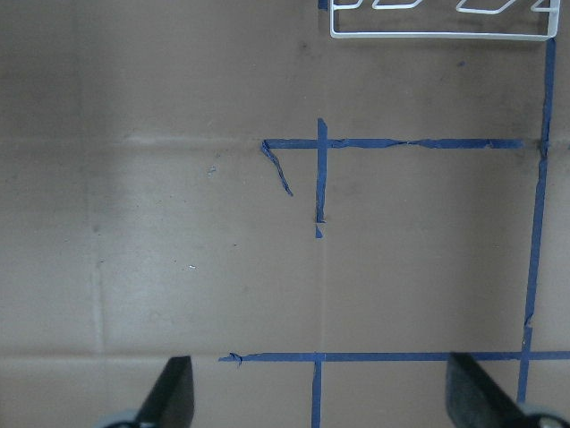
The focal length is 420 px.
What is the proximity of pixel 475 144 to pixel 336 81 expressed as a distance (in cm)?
16.2

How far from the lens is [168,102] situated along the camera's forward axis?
1.424ft

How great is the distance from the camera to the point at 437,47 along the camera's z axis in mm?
428

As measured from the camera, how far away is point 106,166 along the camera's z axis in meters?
0.44

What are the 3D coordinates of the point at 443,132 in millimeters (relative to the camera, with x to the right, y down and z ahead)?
(168, -86, 440)

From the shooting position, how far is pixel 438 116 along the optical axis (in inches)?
17.23

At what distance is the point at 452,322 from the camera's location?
0.47 meters

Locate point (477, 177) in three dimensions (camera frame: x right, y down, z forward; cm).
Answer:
(20.7, -3.9, 44.7)

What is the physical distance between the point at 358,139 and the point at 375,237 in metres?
0.11

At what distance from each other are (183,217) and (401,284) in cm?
25.1

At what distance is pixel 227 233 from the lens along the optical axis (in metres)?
0.45

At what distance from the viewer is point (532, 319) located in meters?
0.47

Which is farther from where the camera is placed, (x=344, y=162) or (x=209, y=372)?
(x=209, y=372)

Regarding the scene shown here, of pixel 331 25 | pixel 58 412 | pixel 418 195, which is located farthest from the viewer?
pixel 58 412

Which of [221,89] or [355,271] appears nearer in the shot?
[221,89]

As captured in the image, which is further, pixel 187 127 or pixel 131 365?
pixel 131 365

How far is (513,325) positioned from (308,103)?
1.114ft

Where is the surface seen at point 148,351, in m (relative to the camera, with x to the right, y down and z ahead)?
(-0.155, 0.156, 0.473)

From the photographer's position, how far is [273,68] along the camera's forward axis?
430mm

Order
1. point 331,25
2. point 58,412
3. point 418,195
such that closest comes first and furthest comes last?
point 331,25, point 418,195, point 58,412

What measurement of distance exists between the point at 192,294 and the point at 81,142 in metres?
0.20

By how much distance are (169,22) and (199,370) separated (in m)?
0.38

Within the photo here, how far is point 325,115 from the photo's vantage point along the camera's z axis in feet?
1.43
